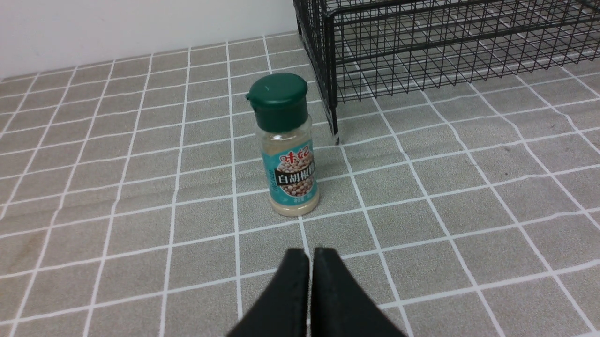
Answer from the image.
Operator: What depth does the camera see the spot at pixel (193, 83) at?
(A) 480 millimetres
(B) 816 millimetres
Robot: (A) 480 millimetres
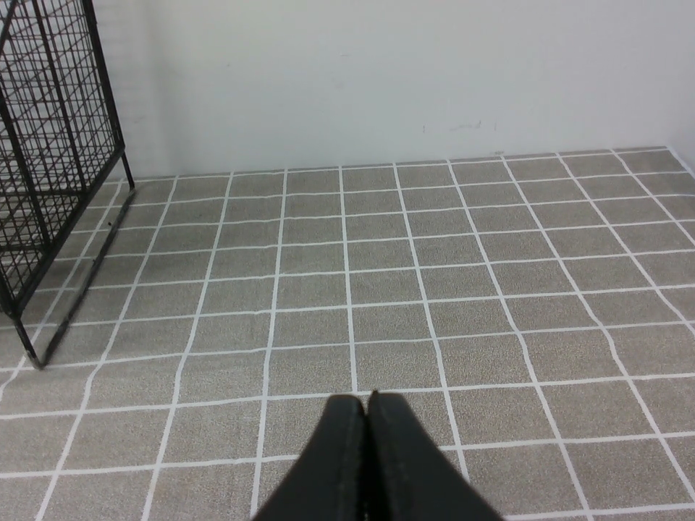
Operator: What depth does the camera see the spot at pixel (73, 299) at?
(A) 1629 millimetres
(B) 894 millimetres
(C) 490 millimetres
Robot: (C) 490 millimetres
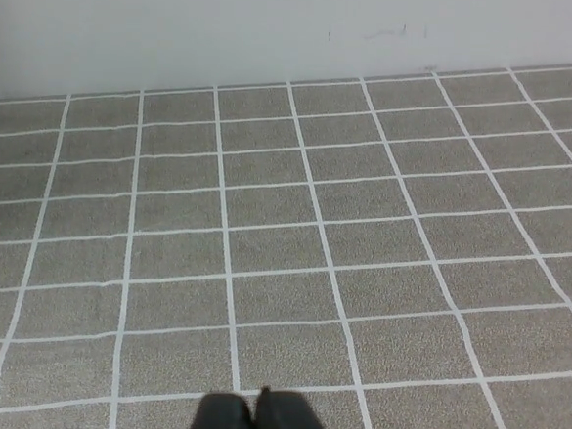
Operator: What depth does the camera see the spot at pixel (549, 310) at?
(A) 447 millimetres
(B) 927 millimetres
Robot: (A) 447 millimetres
